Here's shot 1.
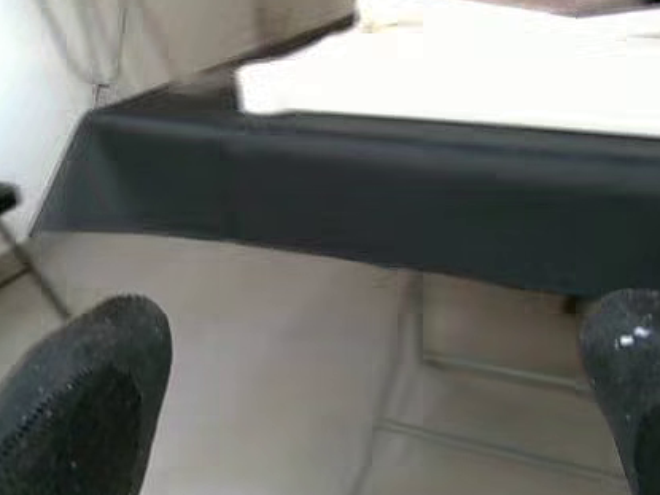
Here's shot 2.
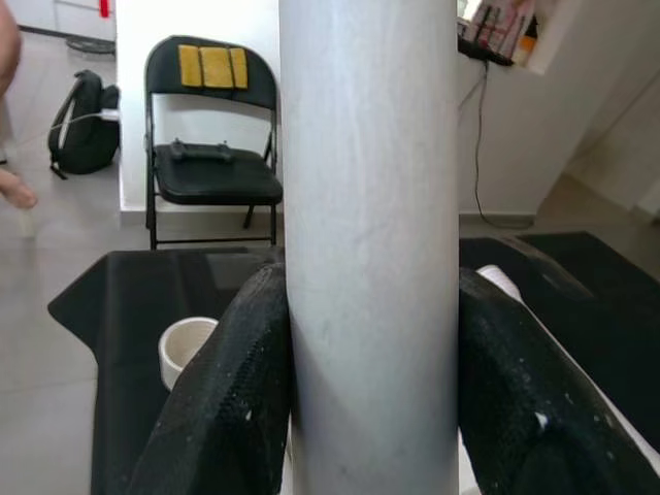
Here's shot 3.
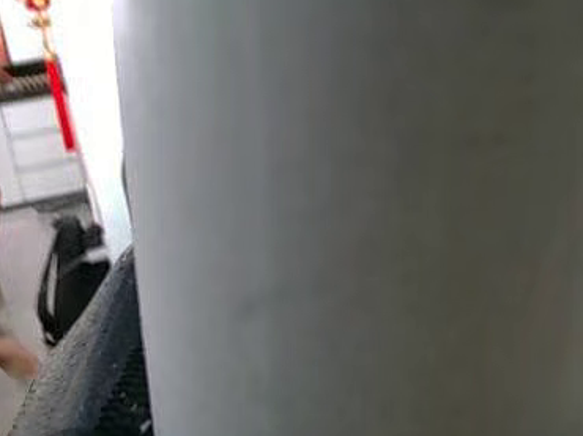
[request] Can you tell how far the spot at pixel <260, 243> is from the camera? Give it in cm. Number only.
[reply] 5.3
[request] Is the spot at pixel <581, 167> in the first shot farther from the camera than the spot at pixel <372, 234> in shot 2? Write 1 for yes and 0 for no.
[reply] 1
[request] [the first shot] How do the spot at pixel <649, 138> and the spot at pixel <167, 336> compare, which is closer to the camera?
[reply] spot at pixel <167, 336>
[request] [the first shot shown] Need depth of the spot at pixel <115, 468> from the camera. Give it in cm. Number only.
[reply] 7.5
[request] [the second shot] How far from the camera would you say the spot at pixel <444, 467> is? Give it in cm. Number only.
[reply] 7.5
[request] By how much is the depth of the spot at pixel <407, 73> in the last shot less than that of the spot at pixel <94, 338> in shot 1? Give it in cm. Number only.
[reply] 3.1
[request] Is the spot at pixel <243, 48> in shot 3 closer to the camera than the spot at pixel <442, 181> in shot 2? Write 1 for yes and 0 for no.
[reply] 1
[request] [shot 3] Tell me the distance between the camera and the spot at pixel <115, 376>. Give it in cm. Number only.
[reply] 6.2
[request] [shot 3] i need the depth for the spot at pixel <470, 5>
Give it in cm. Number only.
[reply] 4.5
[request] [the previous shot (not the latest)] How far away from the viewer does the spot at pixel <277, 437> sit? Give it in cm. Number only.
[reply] 6.8
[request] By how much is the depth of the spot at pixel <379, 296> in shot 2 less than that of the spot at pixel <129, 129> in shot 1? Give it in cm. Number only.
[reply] 48.6
